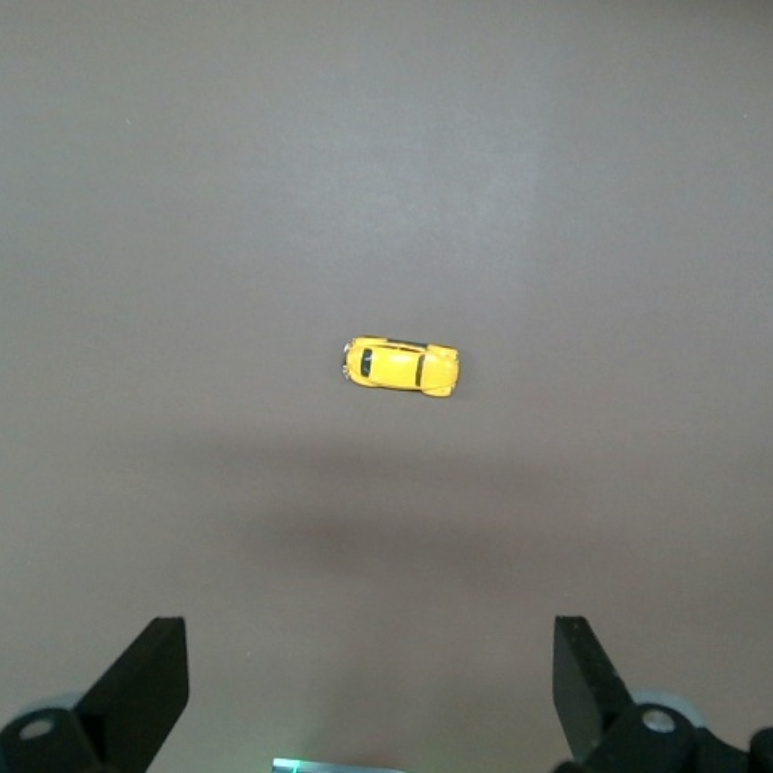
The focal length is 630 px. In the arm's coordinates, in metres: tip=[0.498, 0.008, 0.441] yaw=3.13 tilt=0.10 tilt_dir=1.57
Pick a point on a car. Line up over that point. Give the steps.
Car: pixel (401, 364)
Spot straight below the gripper: (399, 378)
Error right in the image ≈ 0.003 m
Error up in the image ≈ 0.013 m
Image right, in the arm's axes = (cos(yaw), sin(yaw)) = (cos(3.13), sin(3.13)) = (-1.000, 0.012)
Image up, in the arm's axes = (-sin(yaw), cos(yaw)) = (-0.012, -1.000)
Move = error right × image right + error up × image up = 0.003 × (-1.000, 0.012) + 0.013 × (-0.012, -1.000) = (-0.003, -0.013) m
Goal = tip + move = (0.498, 0.008) + (-0.003, -0.013) = (0.495, -0.005) m
Length of the move = √((-0.003)² + (-0.013)²) = 0.013 m
Lined up before the move (within 0.02 m)? 0.013 < 0.02, so yes
